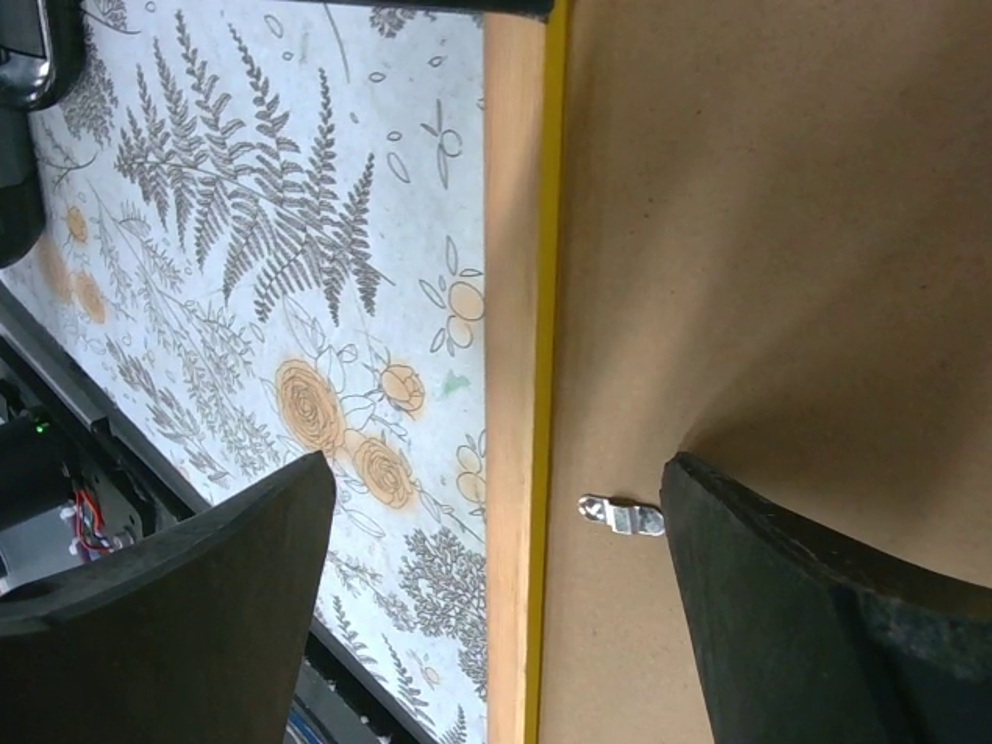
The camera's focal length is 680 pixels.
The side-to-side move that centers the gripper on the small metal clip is 3 cm right.
